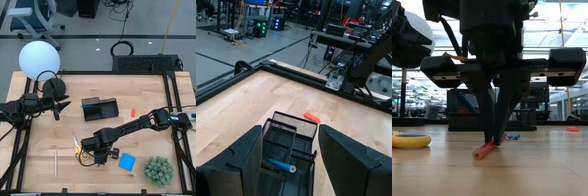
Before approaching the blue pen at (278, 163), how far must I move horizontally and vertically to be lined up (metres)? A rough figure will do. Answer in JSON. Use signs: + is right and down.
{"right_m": -0.01, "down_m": 0.09}
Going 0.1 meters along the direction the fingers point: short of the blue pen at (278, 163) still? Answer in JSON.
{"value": false}
